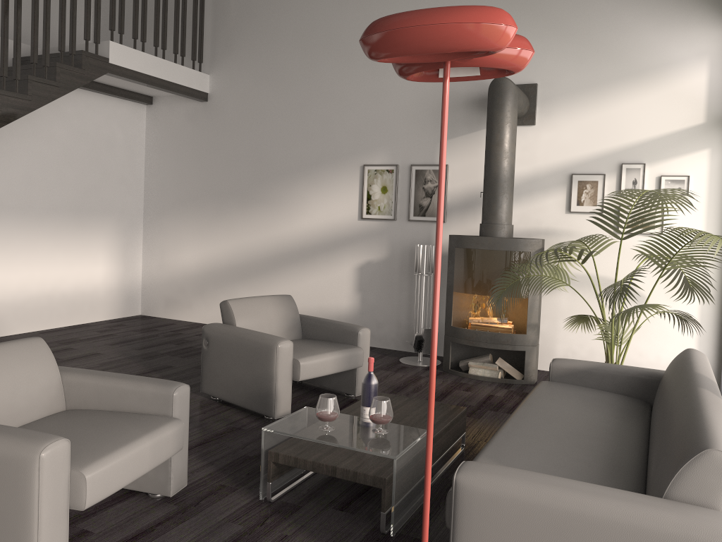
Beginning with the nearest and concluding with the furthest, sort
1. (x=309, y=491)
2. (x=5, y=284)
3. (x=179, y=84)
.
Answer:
1. (x=309, y=491)
2. (x=5, y=284)
3. (x=179, y=84)

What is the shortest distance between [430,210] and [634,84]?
7.11ft

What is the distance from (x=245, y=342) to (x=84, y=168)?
13.5 feet

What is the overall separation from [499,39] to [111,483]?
2.07 metres

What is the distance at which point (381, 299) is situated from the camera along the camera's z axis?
657cm

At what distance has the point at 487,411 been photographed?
4488 mm

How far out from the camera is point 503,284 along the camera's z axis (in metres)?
4.96

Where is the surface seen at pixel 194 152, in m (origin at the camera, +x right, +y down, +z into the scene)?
(-2.03, -1.15, 7.62)

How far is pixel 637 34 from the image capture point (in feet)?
17.9

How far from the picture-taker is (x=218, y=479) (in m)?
3.15

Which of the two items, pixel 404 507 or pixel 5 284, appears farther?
pixel 5 284

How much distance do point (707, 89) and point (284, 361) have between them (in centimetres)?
415

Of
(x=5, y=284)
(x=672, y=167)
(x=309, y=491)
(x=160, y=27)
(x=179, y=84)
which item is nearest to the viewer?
(x=309, y=491)

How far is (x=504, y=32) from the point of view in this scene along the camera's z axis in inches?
50.5

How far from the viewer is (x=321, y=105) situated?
22.4 ft

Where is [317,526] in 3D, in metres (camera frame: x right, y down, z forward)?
(-0.19, 1.21, 2.71)

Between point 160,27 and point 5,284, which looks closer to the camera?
point 5,284

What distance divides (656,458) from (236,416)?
270cm

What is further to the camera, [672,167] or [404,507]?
[672,167]

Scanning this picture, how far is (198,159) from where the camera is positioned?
7.60m

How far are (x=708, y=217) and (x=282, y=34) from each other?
472 cm

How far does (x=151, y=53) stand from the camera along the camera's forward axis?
7.89m

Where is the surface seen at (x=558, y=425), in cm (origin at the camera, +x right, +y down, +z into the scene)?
(92, 83, 291)
